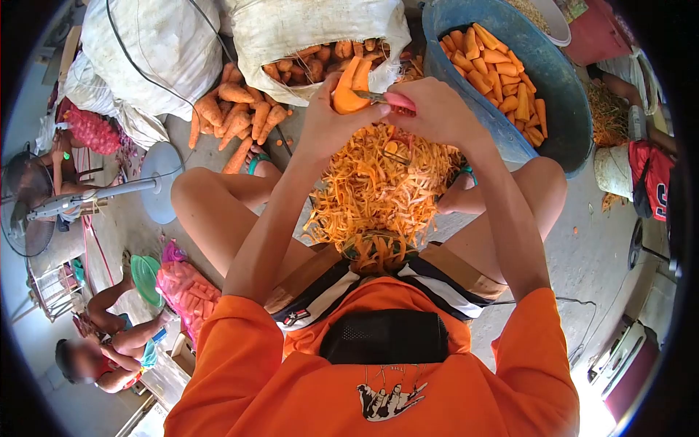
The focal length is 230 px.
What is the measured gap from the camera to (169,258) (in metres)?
0.89

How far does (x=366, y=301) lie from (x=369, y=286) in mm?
33

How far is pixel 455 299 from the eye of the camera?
0.35m

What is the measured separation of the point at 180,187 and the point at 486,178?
1.477 ft

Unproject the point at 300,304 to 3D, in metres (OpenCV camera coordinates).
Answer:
(-0.071, 0.151, 0.374)

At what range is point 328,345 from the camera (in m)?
0.34

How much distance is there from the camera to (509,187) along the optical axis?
23.0 cm

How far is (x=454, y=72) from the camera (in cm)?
40.2

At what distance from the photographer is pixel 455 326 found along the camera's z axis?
1.122ft

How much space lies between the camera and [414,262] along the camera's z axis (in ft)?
1.51

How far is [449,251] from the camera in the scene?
390 mm

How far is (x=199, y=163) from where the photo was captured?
0.83 meters

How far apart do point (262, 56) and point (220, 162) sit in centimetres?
49.1

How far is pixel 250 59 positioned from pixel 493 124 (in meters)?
0.72

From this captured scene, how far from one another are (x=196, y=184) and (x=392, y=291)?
1.223 feet

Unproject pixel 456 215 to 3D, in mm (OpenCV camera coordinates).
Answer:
(429, -12, 764)

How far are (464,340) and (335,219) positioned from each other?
1.825ft

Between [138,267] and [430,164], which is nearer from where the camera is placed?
[430,164]

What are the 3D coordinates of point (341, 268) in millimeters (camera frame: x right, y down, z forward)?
(2, 103, 461)
